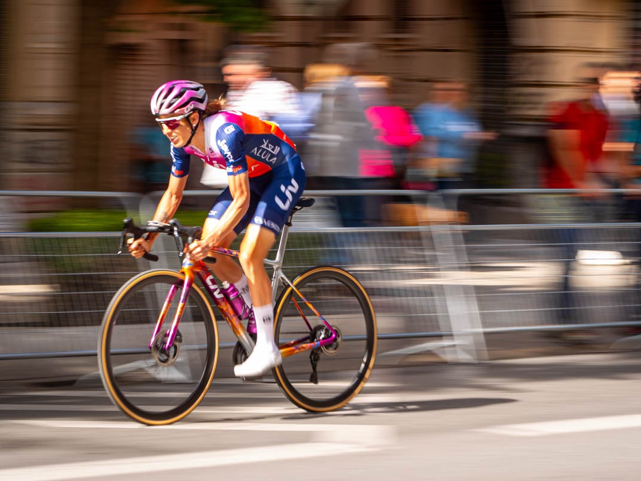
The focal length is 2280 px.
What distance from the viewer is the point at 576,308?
1559 cm

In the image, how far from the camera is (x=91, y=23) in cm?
2220

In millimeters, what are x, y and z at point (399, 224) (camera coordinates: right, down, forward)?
(515, -103, 14794)

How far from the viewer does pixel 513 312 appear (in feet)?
49.9

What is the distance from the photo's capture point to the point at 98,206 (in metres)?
14.3

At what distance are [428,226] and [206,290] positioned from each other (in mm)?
3794

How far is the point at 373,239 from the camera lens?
14443 mm

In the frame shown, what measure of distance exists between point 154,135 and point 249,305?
7.10 meters

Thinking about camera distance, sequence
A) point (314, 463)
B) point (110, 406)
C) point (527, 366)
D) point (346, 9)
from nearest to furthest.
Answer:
point (314, 463), point (110, 406), point (527, 366), point (346, 9)

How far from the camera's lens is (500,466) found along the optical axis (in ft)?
30.7

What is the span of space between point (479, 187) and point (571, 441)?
14326mm

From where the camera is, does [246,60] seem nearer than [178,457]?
No

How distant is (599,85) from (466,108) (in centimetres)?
117

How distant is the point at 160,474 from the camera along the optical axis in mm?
9036

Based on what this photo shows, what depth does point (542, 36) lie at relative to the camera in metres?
26.2

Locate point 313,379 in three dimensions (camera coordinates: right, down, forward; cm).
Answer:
(-3, 73, 1188)

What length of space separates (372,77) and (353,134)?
2.57 ft

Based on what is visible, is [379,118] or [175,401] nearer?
[175,401]

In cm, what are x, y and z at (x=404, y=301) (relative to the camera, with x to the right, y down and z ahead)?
(54, 39, 1472)

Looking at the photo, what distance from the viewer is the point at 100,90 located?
2331cm

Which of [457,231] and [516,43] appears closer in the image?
[457,231]

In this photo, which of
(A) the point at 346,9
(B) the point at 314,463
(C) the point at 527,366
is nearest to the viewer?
(B) the point at 314,463

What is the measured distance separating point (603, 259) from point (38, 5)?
6.11 m
